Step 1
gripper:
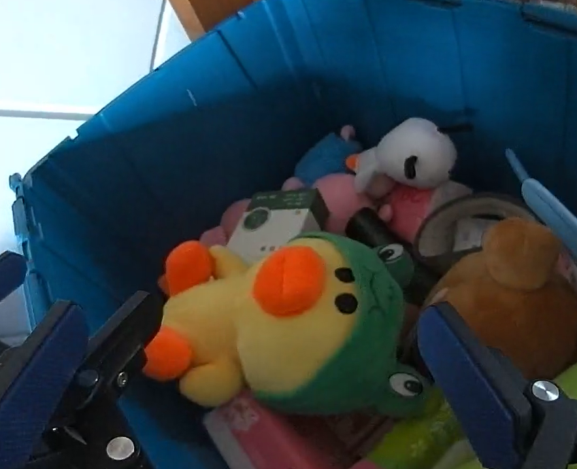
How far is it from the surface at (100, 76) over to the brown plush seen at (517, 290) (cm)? About 63.4 cm apart.
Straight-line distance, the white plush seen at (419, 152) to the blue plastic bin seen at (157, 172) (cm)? About 27.8 cm apart.
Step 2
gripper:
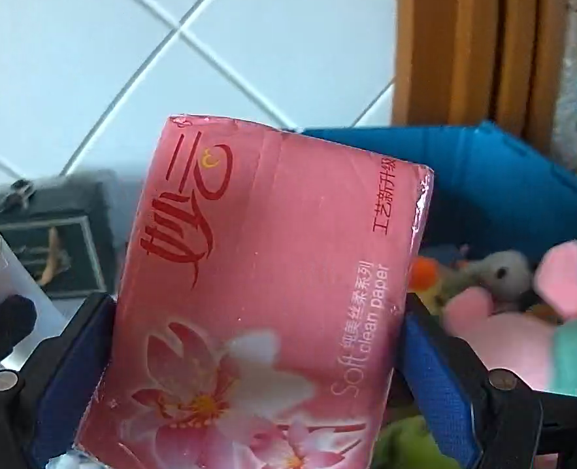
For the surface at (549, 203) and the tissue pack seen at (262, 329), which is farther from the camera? The surface at (549, 203) is the more distant one.
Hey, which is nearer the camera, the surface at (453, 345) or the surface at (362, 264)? The surface at (453, 345), by the look of it.
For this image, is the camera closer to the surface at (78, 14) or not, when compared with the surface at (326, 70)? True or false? True.
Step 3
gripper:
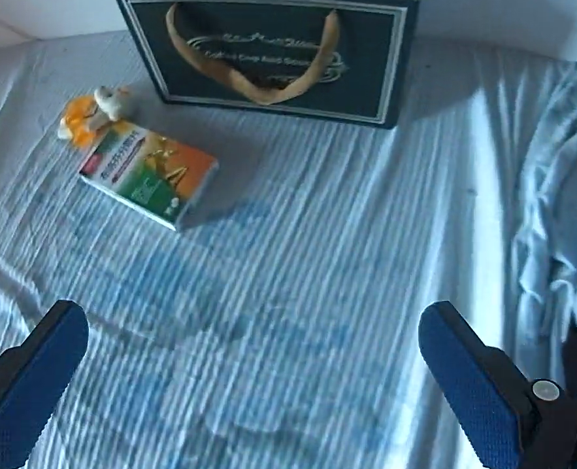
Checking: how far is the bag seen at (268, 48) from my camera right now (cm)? Its depth is about 33.5 cm.
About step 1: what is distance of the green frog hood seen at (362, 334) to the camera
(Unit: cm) Looks like 20.8 cm.
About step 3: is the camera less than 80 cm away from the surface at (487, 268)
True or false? True.
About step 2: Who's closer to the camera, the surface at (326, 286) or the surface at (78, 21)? The surface at (326, 286), it seems.
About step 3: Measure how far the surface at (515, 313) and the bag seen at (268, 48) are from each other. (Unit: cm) I get 32.4 cm.
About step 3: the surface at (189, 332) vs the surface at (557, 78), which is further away The surface at (557, 78) is further away.
